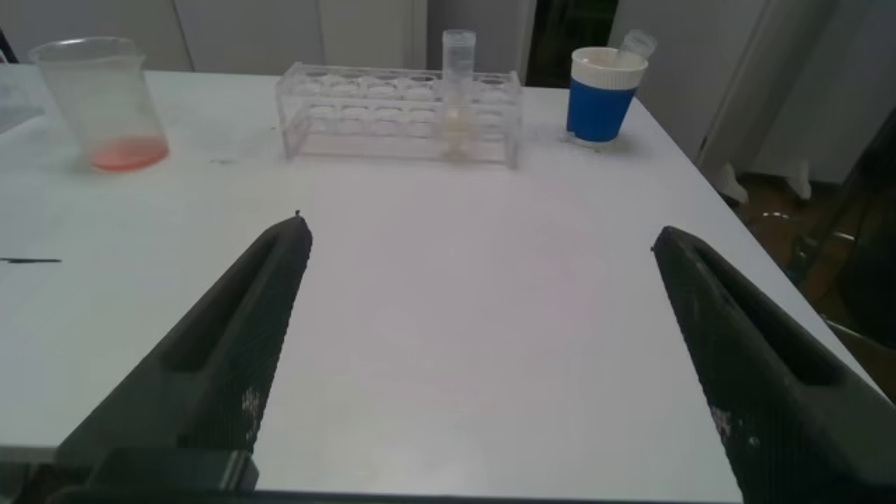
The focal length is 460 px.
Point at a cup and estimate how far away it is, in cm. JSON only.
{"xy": [608, 76], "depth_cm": 45.6}
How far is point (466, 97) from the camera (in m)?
0.439
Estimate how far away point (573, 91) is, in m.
0.492
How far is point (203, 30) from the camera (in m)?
1.283
